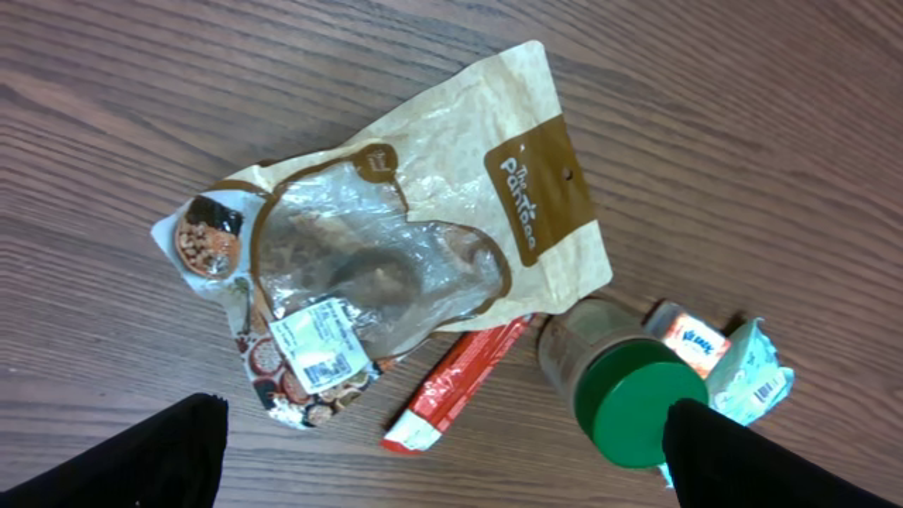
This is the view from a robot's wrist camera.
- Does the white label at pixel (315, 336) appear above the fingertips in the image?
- Yes.
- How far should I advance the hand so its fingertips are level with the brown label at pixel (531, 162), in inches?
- 7.2 inches or so.
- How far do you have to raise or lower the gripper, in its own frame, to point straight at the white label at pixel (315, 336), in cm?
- In the gripper's frame, the vertical correction needed to align with the white label at pixel (315, 336) is 7.3 centimeters down.
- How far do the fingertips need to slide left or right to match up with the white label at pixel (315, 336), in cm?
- For the white label at pixel (315, 336): 7.2 centimeters left.
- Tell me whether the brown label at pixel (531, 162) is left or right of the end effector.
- My answer: right.
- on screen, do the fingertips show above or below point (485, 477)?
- The fingertips appear above point (485, 477) in the image.
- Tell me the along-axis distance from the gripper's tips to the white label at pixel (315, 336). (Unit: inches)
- About 5.2 inches.
